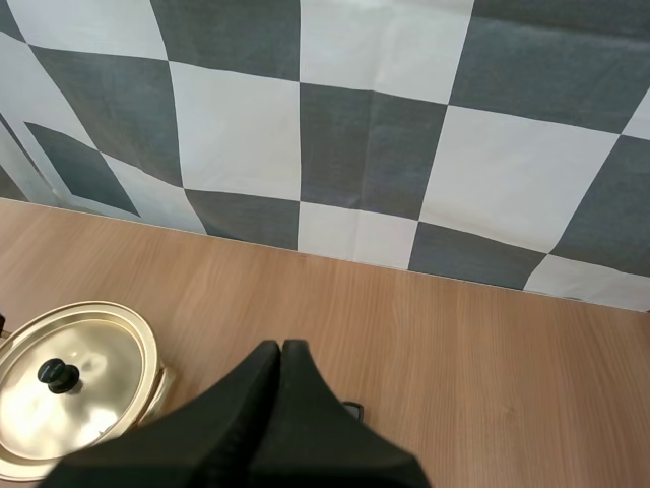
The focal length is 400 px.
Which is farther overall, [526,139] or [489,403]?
[489,403]

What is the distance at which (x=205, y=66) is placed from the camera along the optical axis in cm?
42.0

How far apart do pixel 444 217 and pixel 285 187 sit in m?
0.200

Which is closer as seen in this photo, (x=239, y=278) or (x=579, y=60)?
(x=579, y=60)

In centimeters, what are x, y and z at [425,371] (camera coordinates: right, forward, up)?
(11.2, 45.1, -14.2)

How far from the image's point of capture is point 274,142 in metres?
0.464

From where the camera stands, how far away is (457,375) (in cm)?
44.8

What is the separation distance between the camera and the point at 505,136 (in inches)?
15.11

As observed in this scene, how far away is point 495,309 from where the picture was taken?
50.0 centimetres

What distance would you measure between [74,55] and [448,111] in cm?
41.8

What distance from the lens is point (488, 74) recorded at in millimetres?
350

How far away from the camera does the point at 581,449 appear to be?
405 millimetres

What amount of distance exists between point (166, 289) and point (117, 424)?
19.5cm

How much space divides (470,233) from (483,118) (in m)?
0.148

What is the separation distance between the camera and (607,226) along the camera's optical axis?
1.352 feet

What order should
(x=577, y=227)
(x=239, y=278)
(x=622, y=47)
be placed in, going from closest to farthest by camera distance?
(x=622, y=47), (x=577, y=227), (x=239, y=278)

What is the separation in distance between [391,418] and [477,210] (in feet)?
0.822

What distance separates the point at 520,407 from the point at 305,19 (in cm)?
45.7

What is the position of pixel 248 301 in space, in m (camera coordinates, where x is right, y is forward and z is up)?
(-0.101, 0.501, -0.068)

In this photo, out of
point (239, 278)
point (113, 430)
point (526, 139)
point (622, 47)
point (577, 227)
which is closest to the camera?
point (622, 47)

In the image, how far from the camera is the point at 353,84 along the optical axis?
39.5cm

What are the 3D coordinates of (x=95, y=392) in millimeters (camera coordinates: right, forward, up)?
(-217, 366, -136)
